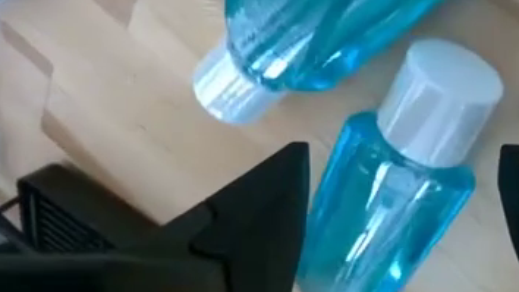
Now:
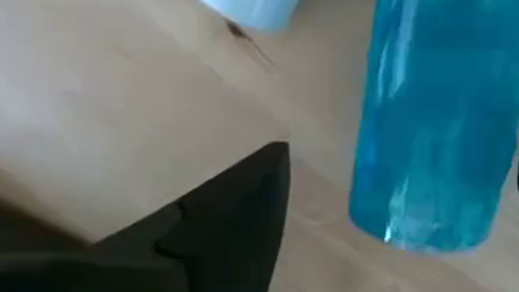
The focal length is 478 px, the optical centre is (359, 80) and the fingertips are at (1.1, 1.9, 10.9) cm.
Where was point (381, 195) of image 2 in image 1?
[326, 277]
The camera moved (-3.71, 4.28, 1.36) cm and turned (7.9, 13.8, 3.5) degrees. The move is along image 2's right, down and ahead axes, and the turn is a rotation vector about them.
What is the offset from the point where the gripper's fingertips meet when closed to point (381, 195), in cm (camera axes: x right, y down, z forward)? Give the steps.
Match in image 1: (326, 277)
Lens distortion: small
Without the rotation = (326, 277) rotated by (-7.9, -13.8, -3.5) degrees = (215, 377)
Parallax in y = 377 - 195 = 182 px
Pixels from centre = 377 - 80 = 297 px
Depth = (focal length × move down - pixels from centre × move ahead) / parallax = (478 × 4.28 - 297 × 1.36) / 182 = (2045.84 - 403.92) / 182 = 1641.92 / 182 = 9.0 cm
Right of the camera = (x - centre x) × depth / focal length = (381 - 359) × 9.0 / 478 = 0.4 cm
Down from the camera = (y - centre y) × depth / focal length = (195 - 80) × 9.0 / 478 = 2.2 cm
Offset = (right, down, depth) - fingertips = (0.4, 2.2, 9.0) - (1.1, 1.9, 10.9) = (-0.7, 0.3, -1.9) cm
Between the fingers? yes
